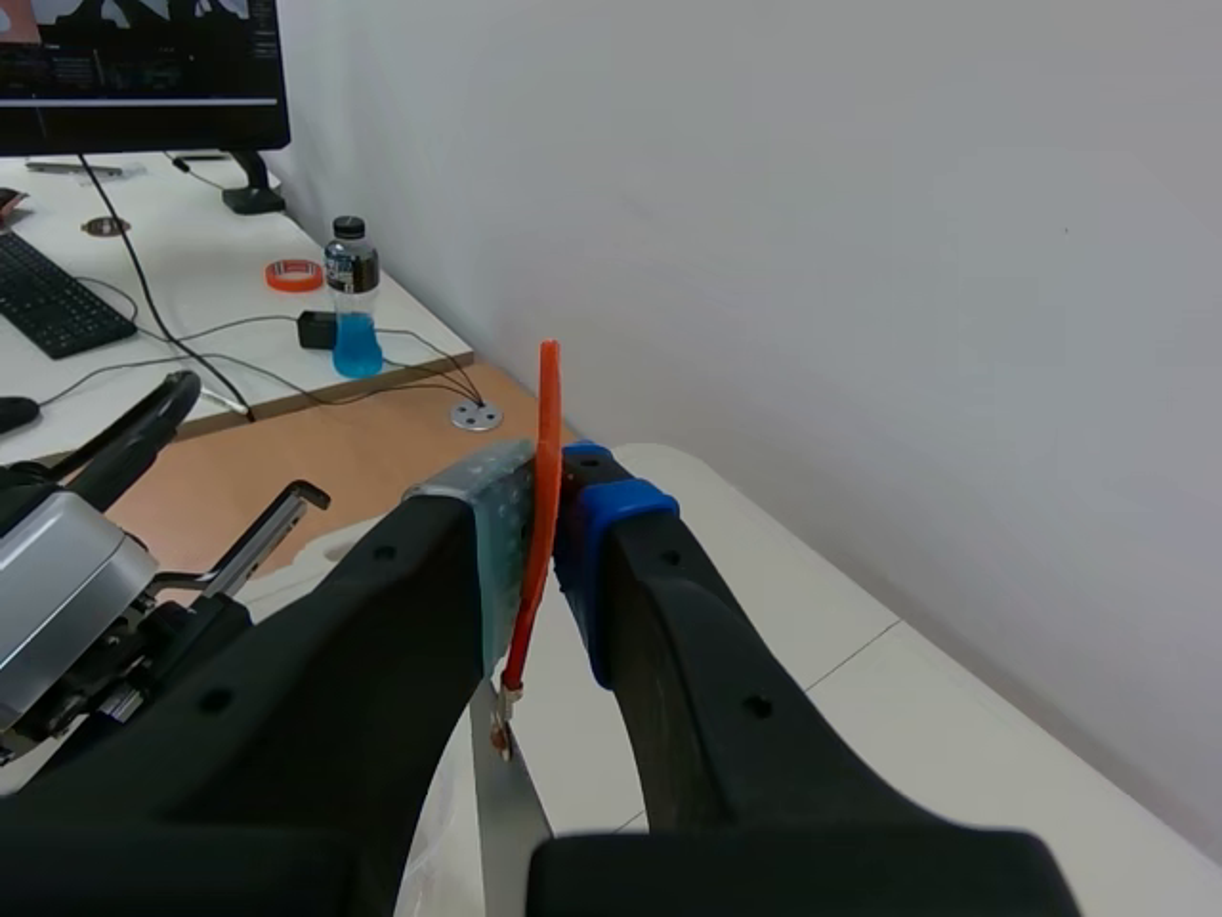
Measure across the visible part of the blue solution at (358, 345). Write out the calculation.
Actual size ≈ 8.9 cm
Edge pixels: (358, 314), (358, 377)
Size in pixels = 377 - 314 = 63 px
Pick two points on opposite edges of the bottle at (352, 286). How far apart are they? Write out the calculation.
Actual size ≈ 22.4 cm
Edge pixels: (350, 216), (356, 376)
Size in pixels = √((356 - 350)² + (376 - 216)²) = 160 px
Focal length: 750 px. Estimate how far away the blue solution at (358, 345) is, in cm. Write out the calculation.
Distance from the camera = focal length · actual size / size in pixels = 750 · 8.9 / 63 = 106.0 cm
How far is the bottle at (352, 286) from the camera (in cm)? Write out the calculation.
Distance from the camera = focal length · actual size / size in pixels = 750 · 22.4 / 160 = 105.0 cm
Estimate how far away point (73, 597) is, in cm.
14.8
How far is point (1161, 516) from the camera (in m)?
0.533
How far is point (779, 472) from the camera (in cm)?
80.0
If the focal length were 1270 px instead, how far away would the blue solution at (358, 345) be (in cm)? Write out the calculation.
Distance from the camera = focal length · actual size / size in pixels = 1270 · 8.9 / 63 = 179.4 cm
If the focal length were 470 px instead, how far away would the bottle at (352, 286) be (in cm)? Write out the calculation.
Distance from the camera = focal length · actual size / size in pixels = 470 · 22.4 / 160 = 65.8 cm
